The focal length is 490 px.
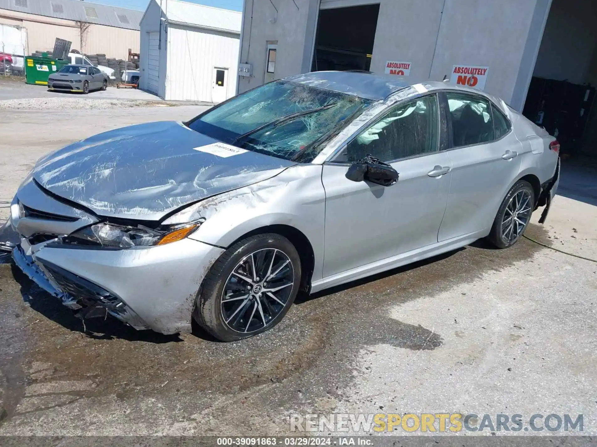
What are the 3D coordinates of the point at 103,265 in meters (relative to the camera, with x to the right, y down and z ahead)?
(-1.05, 0.23, 2.63)

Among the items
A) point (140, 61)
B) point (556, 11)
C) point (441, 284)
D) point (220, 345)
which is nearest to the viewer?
point (220, 345)

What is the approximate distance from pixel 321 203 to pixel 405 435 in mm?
1480

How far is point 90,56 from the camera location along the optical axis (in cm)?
3967

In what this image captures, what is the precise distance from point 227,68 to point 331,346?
27262 millimetres

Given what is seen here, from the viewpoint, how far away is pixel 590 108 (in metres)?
14.8

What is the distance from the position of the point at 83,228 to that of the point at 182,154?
867mm

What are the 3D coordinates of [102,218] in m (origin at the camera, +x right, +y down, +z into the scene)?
(-1.10, -0.03, 2.73)

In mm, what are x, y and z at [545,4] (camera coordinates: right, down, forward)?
(4131, -3667, 8139)

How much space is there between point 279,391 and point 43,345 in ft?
4.82

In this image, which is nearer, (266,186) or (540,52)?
(266,186)

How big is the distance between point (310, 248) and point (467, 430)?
143cm

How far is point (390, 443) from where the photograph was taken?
2.50 metres

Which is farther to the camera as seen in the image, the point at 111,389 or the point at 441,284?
the point at 441,284

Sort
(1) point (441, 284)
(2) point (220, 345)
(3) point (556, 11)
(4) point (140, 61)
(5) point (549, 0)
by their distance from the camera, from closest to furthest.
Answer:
(2) point (220, 345) → (1) point (441, 284) → (5) point (549, 0) → (3) point (556, 11) → (4) point (140, 61)

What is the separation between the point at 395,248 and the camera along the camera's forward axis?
3.87 metres

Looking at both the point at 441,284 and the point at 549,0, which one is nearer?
the point at 441,284

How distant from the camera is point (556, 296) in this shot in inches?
172

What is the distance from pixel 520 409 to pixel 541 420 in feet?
0.39

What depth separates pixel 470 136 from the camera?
14.3 ft

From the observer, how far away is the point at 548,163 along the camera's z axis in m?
5.24

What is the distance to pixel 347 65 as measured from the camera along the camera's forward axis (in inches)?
698

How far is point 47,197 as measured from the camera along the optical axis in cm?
297
